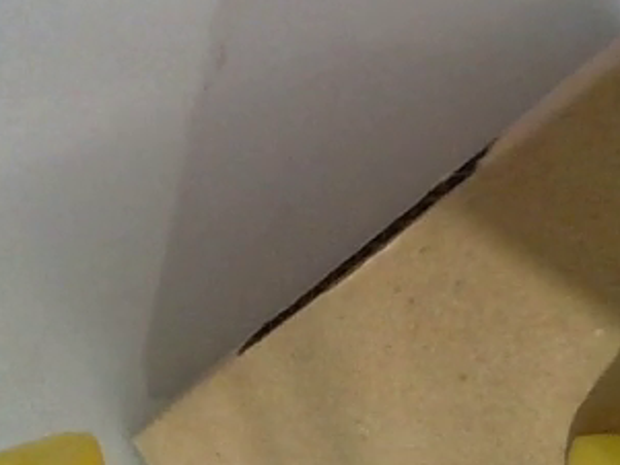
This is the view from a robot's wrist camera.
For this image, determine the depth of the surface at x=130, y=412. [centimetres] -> 16.8
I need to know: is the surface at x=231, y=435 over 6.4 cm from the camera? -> Yep
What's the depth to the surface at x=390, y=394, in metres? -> 0.107
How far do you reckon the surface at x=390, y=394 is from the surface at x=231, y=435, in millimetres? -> 43
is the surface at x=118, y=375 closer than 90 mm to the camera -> Nope
